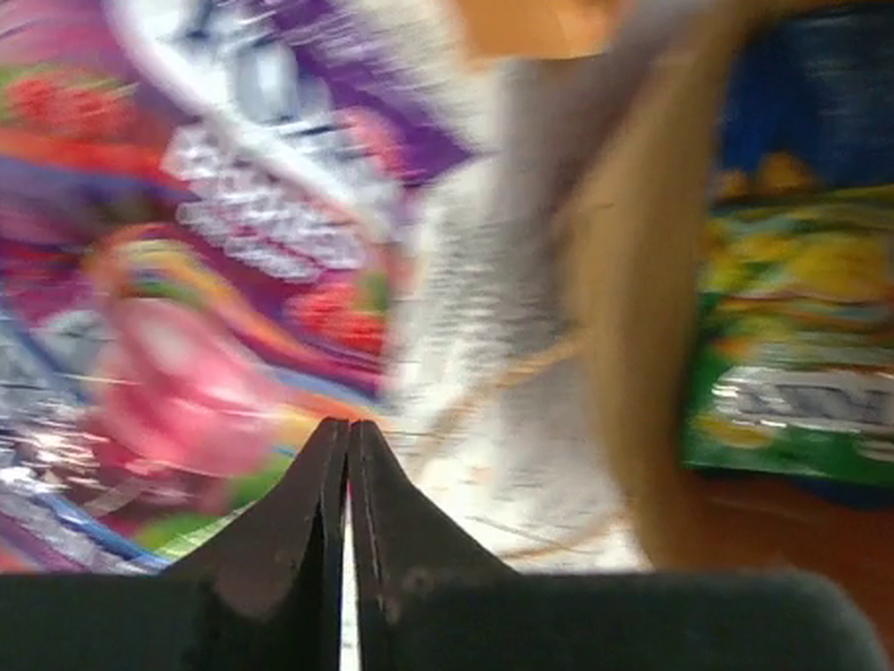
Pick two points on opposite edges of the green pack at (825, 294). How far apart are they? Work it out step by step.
Real span ≈ 16.9 cm
Edge pixels: (816, 477), (831, 193)
Span in pixels = sqrt((831 - 816)^2 + (477 - 193)^2) = 284 px
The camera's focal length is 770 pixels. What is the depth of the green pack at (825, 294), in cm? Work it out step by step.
Distance = focal length * real span / span in pixels = 770 * 16.9 / 284 = 45.8 cm
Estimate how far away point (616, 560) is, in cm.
47.5
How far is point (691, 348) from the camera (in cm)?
47.4
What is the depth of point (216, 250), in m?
0.167
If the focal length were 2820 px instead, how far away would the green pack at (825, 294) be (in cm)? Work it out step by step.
Distance = focal length * real span / span in pixels = 2820 * 16.9 / 284 = 167.8 cm
